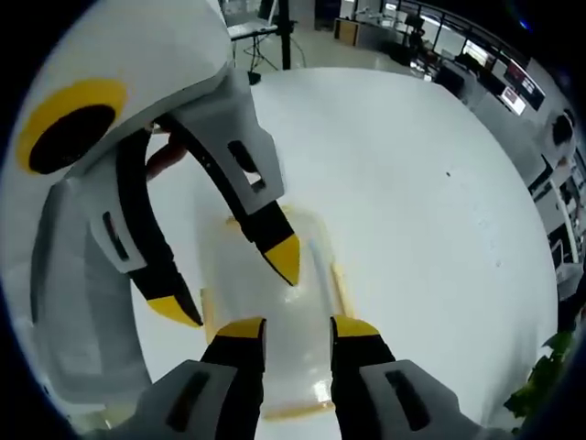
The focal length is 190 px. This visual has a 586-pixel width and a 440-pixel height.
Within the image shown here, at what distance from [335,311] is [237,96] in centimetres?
21.4

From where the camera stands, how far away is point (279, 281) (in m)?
0.215

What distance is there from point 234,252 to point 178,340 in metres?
0.143

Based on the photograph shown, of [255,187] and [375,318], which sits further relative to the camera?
[375,318]

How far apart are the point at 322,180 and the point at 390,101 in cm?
36.2

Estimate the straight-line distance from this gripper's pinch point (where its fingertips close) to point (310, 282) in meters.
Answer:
0.088

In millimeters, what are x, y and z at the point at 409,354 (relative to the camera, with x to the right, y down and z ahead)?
(143, 163, 172)

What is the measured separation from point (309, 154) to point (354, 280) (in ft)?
0.659

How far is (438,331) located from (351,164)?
0.284 metres

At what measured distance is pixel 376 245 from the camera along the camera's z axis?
233 millimetres

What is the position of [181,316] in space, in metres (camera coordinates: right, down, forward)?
(-0.074, 0.060, 0.100)

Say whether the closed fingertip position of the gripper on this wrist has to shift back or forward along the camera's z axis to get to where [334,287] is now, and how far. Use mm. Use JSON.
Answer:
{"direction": "forward", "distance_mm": 85}

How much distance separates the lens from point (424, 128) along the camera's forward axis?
35.2cm

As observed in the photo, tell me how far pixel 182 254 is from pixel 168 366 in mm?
160

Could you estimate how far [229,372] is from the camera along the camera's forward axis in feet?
0.156

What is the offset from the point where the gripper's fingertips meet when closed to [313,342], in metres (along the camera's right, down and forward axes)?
(0.008, 0.075, 0.058)

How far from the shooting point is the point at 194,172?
11.11 inches

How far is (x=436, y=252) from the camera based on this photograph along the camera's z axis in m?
0.228

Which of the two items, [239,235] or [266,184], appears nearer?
[266,184]

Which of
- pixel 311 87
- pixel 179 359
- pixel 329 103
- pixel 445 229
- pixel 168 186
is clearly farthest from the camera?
pixel 311 87

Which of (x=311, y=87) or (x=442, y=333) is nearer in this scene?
(x=442, y=333)

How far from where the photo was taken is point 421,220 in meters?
0.249

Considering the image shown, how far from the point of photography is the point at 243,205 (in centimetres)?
8.7

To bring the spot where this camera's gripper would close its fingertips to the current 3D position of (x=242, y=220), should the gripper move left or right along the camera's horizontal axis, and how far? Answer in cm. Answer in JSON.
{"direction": "left", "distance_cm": 3.8}

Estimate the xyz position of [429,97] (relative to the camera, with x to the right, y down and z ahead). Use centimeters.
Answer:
(48.0, -45.6, 45.6)

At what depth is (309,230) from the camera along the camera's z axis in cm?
24.2

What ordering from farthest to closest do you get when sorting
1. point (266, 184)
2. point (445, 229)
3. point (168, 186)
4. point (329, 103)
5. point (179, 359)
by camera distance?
point (329, 103) > point (168, 186) > point (445, 229) > point (179, 359) > point (266, 184)
